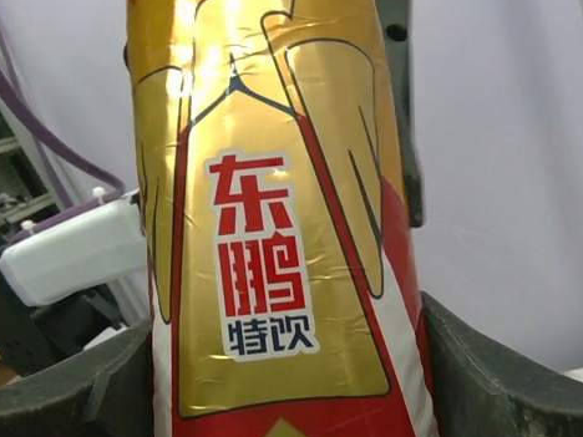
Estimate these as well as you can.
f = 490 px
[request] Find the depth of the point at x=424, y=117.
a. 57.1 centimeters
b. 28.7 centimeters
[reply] a
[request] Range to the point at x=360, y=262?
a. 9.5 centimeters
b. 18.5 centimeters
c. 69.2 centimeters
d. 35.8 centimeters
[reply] a
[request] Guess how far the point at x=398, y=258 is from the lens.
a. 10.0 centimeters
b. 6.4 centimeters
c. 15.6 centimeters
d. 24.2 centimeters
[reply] a
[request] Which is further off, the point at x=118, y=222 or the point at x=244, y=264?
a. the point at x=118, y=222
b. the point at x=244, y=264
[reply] a
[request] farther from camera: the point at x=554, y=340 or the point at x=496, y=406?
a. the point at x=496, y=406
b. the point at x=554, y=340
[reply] b
